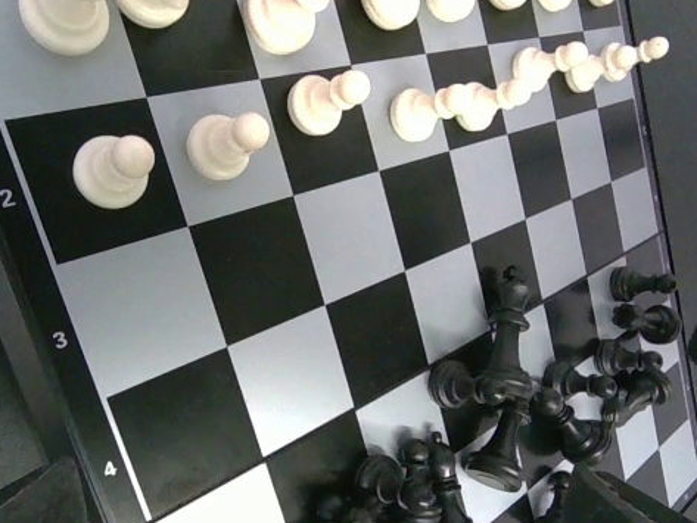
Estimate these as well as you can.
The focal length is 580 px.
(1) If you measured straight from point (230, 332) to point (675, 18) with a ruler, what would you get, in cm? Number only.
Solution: 31.7
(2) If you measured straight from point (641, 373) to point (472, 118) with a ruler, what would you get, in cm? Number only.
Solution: 13.5
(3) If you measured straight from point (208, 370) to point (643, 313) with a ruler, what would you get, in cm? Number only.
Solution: 19.4
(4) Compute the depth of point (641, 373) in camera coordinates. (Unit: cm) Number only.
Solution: 24.5
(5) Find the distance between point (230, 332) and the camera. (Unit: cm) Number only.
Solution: 14.6
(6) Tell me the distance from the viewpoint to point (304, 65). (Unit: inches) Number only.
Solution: 6.4
